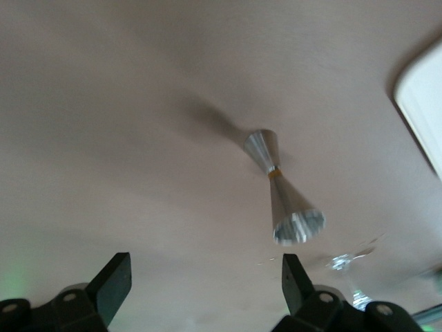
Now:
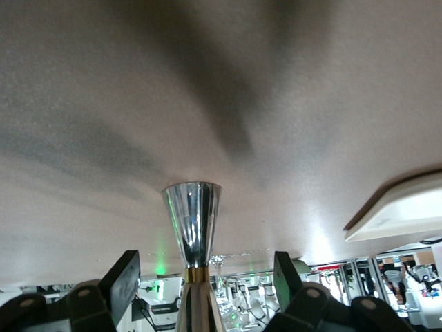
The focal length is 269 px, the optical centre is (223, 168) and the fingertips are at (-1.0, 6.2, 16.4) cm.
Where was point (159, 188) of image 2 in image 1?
[241, 144]
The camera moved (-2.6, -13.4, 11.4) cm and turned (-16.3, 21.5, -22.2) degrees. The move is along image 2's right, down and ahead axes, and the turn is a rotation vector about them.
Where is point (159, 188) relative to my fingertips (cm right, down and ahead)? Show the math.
In image 1: (241, 144)
Lens distortion: small
Corrected for the turn = (241, 144) rotated by (16.3, -21.5, 22.2) degrees = (162, 50)
Shift in y = 50 - 188 = -138 px
Pixels from centre = 50 - 168 = -118 px
Depth = (focal length * move down - pixels from centre * move ahead) / shift = (269 * (-13.4) - (-118) * 11.4) / (-138) = (-3604.6 - (-1345.2)) / (-138) = -2259.4 / (-138) = 16.4 cm
Right of the camera = (x - centre x) * depth / focal length = (159 - 223) * 16.4 / 269 = -3.9 cm
Down from the camera = (y - centre y) * depth / focal length = (188 - 168) * 16.4 / 269 = 1.2 cm
From the fingertips = (right, down, depth) - fingertips = (-3.9, 1.2, 16.4) - (-1.0, 6.2, 16.4) = (-2.9, -5.0, 0.0) cm
Is that point where the fingertips would close? no
